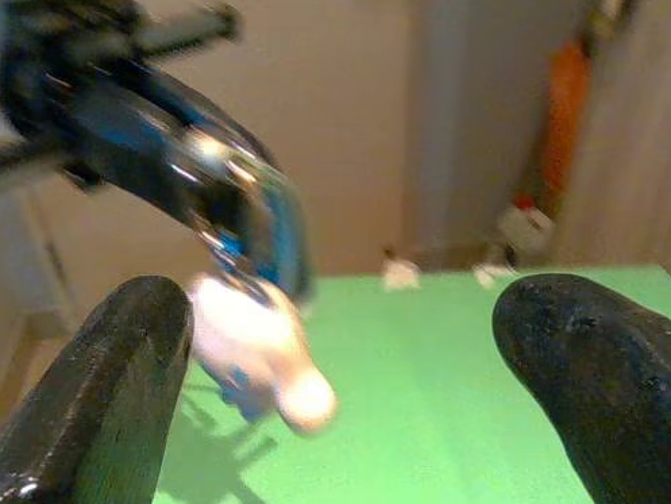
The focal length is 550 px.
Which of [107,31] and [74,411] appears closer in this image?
[74,411]

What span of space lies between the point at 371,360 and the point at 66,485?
557 mm

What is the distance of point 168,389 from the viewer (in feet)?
0.28

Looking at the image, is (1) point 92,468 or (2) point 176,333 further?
(2) point 176,333

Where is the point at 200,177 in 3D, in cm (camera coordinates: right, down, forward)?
(-3.4, -1.9, 13.4)

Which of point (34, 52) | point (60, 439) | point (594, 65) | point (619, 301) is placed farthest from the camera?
point (594, 65)

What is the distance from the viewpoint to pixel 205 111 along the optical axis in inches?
5.88

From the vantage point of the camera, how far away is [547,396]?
0.09 meters

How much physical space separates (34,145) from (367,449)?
1.350 ft

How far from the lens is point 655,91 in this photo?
35.49 inches

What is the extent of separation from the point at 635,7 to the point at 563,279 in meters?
1.02

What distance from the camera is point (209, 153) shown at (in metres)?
0.14

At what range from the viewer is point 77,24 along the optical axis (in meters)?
0.16

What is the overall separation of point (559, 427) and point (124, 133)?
0.13 m

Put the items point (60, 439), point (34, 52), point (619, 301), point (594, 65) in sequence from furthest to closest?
point (594, 65) > point (34, 52) > point (619, 301) > point (60, 439)

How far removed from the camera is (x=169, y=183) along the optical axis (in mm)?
140

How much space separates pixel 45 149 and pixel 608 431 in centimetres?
17.3

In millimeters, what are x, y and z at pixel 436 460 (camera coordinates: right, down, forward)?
(91, 187, 486)

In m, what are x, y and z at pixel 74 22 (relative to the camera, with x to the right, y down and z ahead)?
(-0.078, -0.069, 0.159)

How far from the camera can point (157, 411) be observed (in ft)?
0.26

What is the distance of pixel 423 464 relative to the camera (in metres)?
0.48

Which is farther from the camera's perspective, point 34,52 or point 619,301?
point 34,52

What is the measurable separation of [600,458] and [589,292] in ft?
0.08
